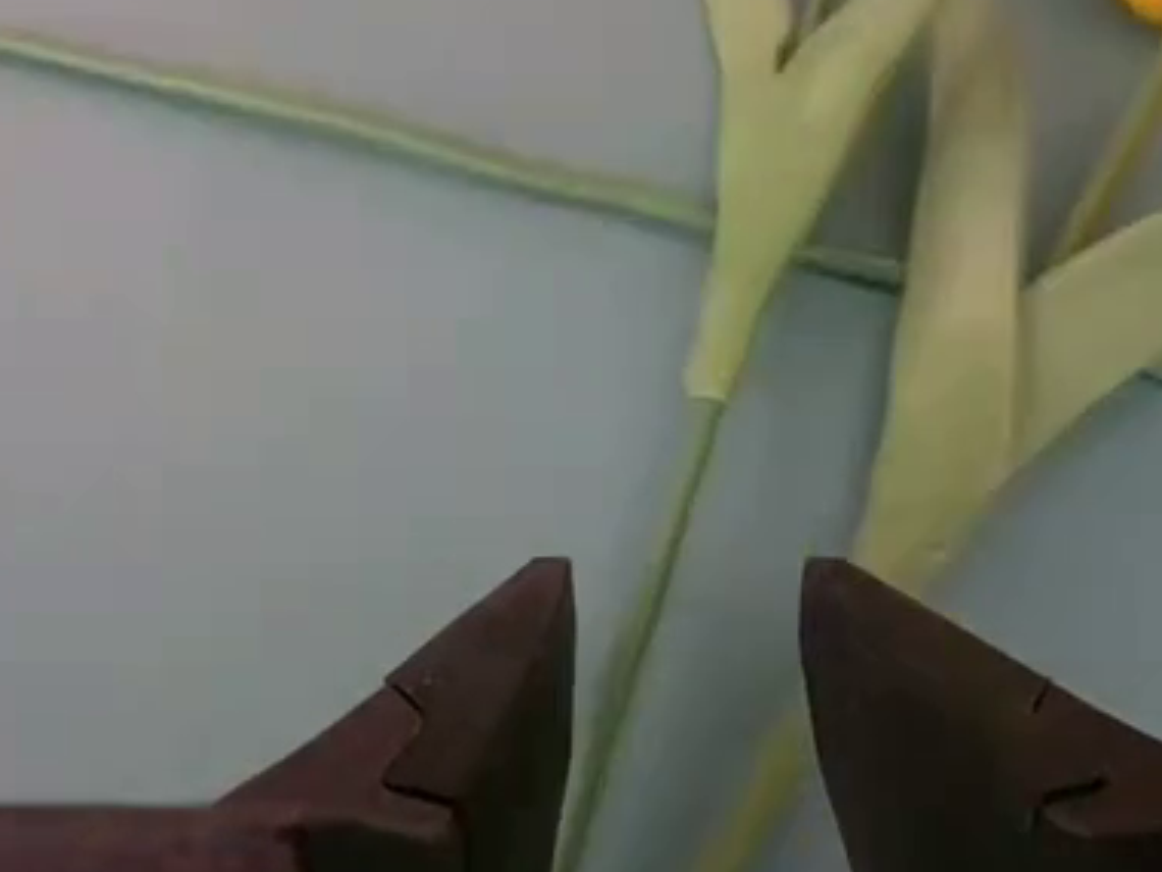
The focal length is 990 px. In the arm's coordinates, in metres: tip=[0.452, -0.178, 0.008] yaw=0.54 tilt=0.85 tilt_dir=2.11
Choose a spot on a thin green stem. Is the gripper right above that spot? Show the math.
Thin green stem: pixel (658, 567)
Going straight down, the gripper lands at: (692, 644)
Error right in the picture: about -0.003 m
Error up in the picture: about 0.010 m
Picture right, in the arm's axes = (cos(yaw), sin(yaw)) = (cos(0.54), sin(0.54)) = (0.858, 0.514)
Picture up, in the arm's axes = (-sin(yaw), cos(yaw)) = (-0.514, 0.858)
Move = error right * picture right + error up * picture up = -0.003 * (0.858, 0.514) + 0.010 * (-0.514, 0.858) = (-0.008, 0.007) m
New position = tip + move = (0.452, -0.178) + (-0.008, 0.007) = (0.444, -0.171) m
Length of the move = sqrt((-0.008)^2 + 0.007^2) = 0.011 m
Lined up (within 0.02 m)? 0.011 < 0.02, so yes
